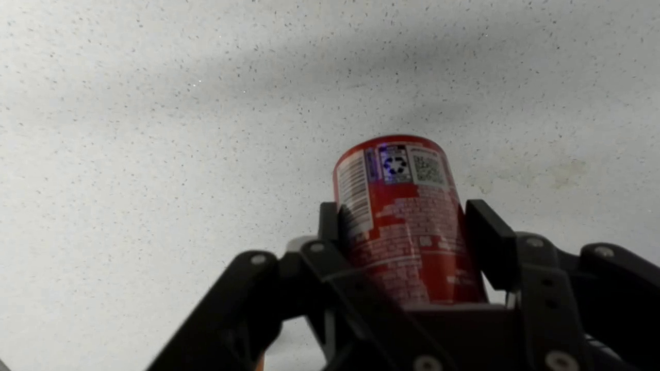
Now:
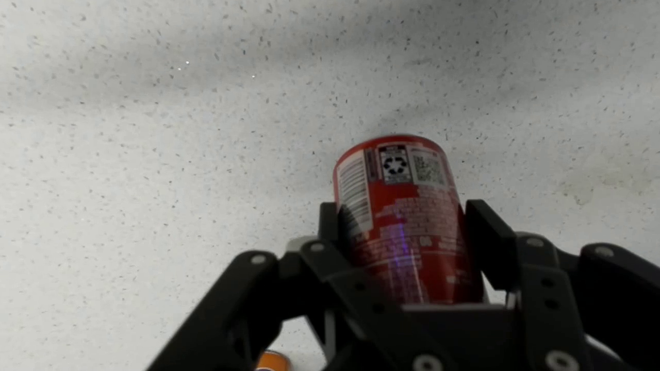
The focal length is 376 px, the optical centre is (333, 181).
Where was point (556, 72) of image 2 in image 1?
[453, 95]
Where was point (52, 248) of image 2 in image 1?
[90, 214]
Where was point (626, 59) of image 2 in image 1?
[501, 88]
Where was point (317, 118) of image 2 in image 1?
[288, 122]
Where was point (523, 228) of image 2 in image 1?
hidden
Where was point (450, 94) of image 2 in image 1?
[381, 108]
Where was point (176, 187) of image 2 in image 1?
[186, 169]
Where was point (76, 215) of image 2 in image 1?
[111, 188]
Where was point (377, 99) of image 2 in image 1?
[329, 110]
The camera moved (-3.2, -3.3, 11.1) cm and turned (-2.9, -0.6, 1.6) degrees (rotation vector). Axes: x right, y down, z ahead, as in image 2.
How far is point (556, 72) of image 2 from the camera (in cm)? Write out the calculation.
Same point in image 1: (453, 95)
Lens distortion: small
Corrected for the turn = (453, 95) rotated by (2.9, 0.6, -1.6) degrees = (456, 71)
Shift in x = 456 - 556 = -100 px
Pixels from centre = 456 - 333 = 123 px
Depth = (focal length · move right - pixels from centre · move ahead) / shift = (376 · (-3.2) - 123 · 11.1) / (-100) = (-1203.2 - 1365.3) / (-100) = -2568.5 / (-100) = 25.7 cm
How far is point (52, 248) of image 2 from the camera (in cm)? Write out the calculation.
Same point in image 1: (90, 214)
Lens distortion: small
Corrected for the turn = (90, 214) rotated by (2.9, 0.6, -1.6) degrees = (97, 201)
Shift in y = 201 - 248 = -47 px
Pixels from centre = 201 - 181 = 20 px
Depth = (focal length · move down - pixels from centre · move ahead) / shift = (376 · (-3.3) - 20 · 11.1) / (-47) = (-1240.8 - 222) / (-47) = -1462.8 / (-47) = 31.1 cm
